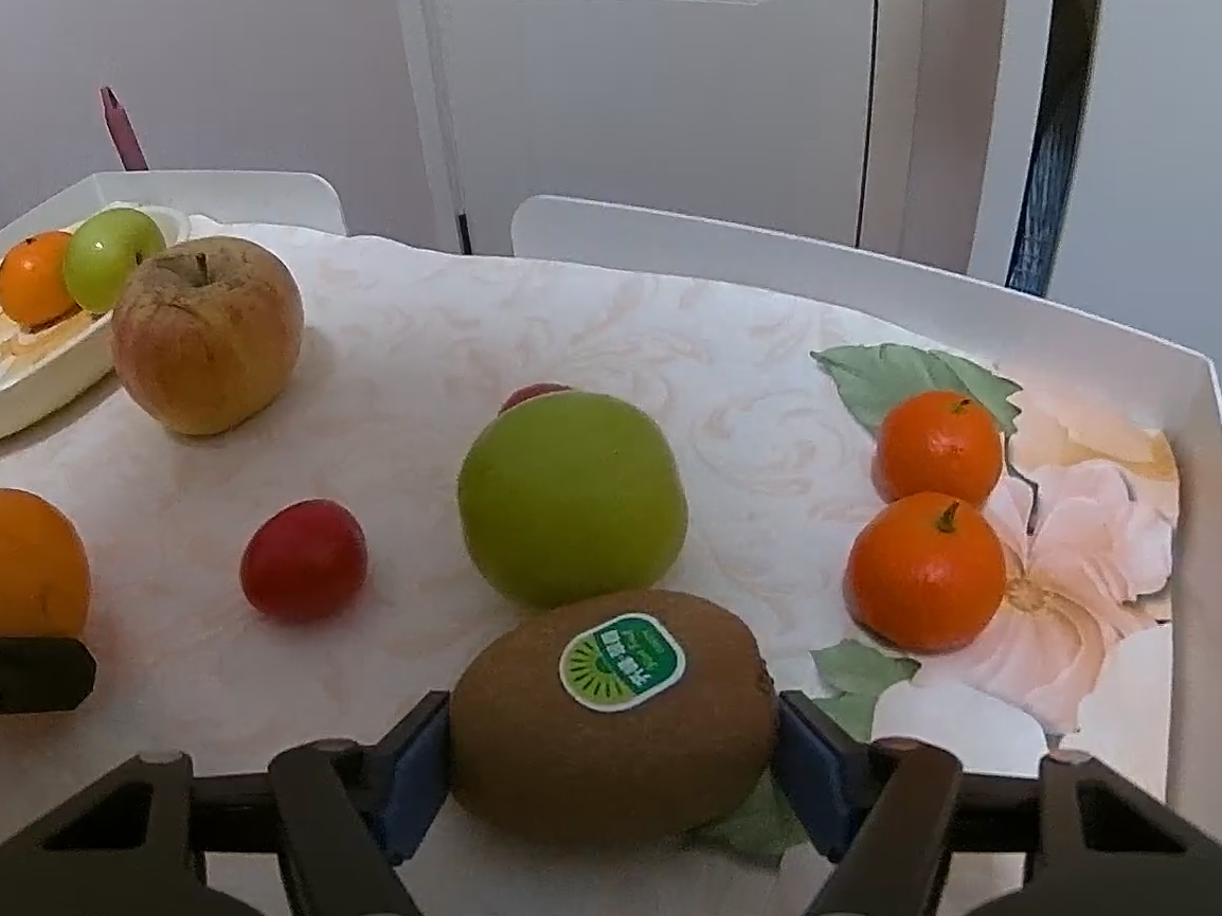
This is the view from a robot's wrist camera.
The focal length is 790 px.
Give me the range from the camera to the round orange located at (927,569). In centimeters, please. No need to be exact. 17 cm
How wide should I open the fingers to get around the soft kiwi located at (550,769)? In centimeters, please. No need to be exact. 5 cm
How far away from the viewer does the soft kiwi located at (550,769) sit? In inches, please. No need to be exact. 5 in
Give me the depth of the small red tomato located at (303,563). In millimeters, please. 187 mm
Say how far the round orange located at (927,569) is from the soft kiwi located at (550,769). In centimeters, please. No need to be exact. 10 cm
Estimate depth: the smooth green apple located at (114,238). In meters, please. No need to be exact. 0.30 m
